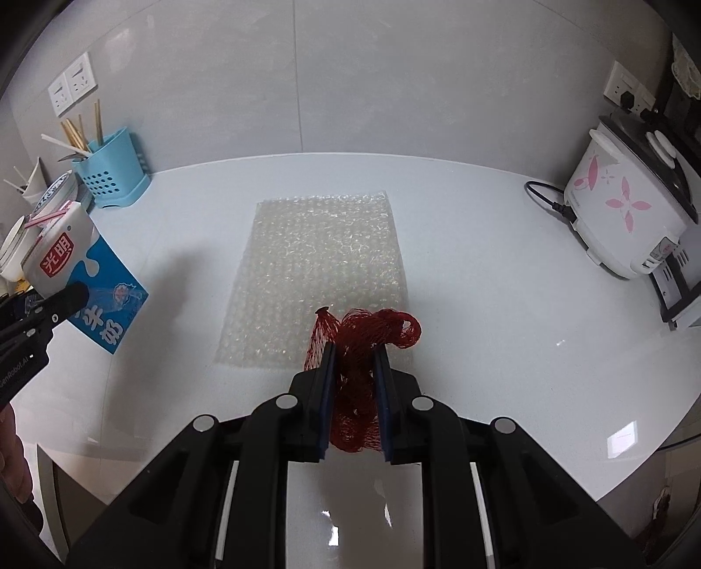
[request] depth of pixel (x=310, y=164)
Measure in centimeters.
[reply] About 39.1 cm from the camera.
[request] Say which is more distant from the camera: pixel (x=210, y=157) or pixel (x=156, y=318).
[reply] Pixel (x=210, y=157), I'd say.
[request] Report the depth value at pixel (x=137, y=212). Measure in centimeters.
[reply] 33.9 cm, roughly.
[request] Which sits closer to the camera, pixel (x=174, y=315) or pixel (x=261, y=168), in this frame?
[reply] Pixel (x=174, y=315).
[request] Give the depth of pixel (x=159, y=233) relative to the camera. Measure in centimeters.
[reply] Its depth is about 31.2 cm.
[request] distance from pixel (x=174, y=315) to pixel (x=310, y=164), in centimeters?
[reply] It comes to 29.4 cm.
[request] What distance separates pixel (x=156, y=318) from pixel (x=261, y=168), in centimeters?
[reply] Roughly 27.6 cm.
